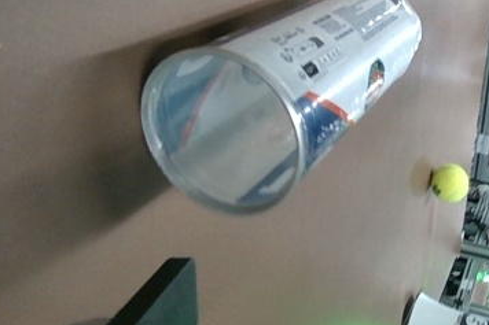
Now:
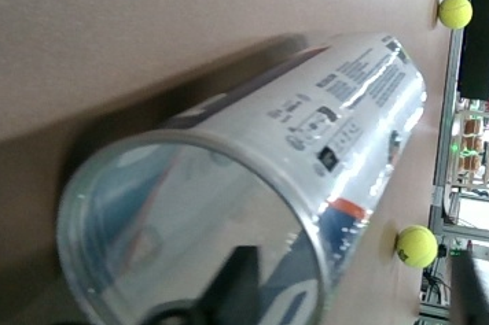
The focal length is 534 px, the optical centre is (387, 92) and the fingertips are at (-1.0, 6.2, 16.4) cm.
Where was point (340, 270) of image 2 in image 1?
[317, 152]
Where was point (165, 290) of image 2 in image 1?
[209, 159]
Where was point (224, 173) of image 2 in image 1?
[251, 84]
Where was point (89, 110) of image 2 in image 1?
[158, 37]
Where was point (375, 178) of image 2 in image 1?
[359, 92]
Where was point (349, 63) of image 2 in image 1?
[345, 8]
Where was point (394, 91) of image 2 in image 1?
[383, 29]
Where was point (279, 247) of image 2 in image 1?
[283, 137]
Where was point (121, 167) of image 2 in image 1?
[182, 76]
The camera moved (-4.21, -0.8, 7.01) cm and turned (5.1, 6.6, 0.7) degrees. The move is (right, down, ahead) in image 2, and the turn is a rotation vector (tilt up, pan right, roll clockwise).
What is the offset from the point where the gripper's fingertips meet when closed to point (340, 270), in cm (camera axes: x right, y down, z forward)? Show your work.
Same point in image 1: (317, 152)
Lens distortion: small
With the camera's turn undone = (317, 152) rotated by (-5.1, -6.6, -0.7) degrees = (253, 204)
Shift in x = 253 − 340 = -87 px
Pixels from centre = 253 − 387 = -134 px
Depth = (focal length × move right − pixels from centre × move ahead) ÷ shift = (534 × (-4.21) − (-134) × 7.01) ÷ (-87) = (-2248.14 − (-939.34)) ÷ (-87) = -1308.8 ÷ (-87) = 15.0 cm
Right of the camera = (x − centre x) × depth ÷ focal length = (340 − 387) × 15.0 ÷ 534 = -1.3 cm
Down from the camera = (y − centre y) × depth ÷ focal length = (270 − 92) × 15.0 ÷ 534 = 5.0 cm
From the fingertips = (right, down, depth) − fingertips = (-1.3, 5.0, 15.0) − (-1.0, 6.2, 16.4) = (-0.3, -1.2, -1.4) cm
Would the fingertips close on that exact spot? maybe
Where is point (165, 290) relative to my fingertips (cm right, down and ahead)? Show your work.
Same point in image 1: (209, 159)
Lens distortion: small
With the camera's turn undone = (209, 159) rotated by (-5.1, -6.6, -0.7) degrees = (135, 215)
Shift in y = 215 − 290 = -75 px
Pixels from centre = 215 − 92 = 123 px
Depth = (focal length × move down − pixels from centre × move ahead) ÷ shift = (534 × (-0.8) − 123 × 7.01) ÷ (-75) = (-427.2 − 862.23) ÷ (-75) = -1289.43 ÷ (-75) = 17.2 cm
Right of the camera = (x − centre x) × depth ÷ focal length = (165 − 387) × 17.2 ÷ 534 = -7.2 cm
Down from the camera = (y − centre y) × depth ÷ focal length = (290 − 92) × 17.2 ÷ 534 = 6.4 cm
From the fingertips = (right, down, depth) − fingertips = (-7.2, 6.4, 17.2) − (-1.0, 6.2, 16.4) = (-6.2, 0.2, 0.8) cm
Would the fingertips close on that exact spot? no
